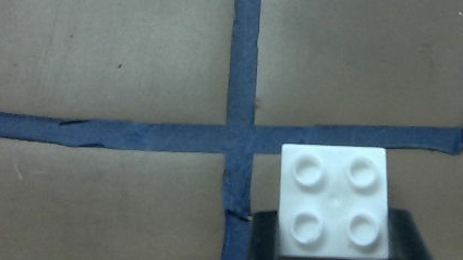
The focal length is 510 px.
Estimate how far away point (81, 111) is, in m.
0.181
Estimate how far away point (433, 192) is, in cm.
17.2
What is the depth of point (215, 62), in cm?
18.9
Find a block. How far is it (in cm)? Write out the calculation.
Location: (331, 212)
Edges: (332, 146), (332, 257)
Size in pixels = 257 - 146 = 111 px
Real size ≈ 3.1 cm
Distance from the camera = focal length × real size / size in pixels = 510 × 3.1 / 111 = 14.2 cm
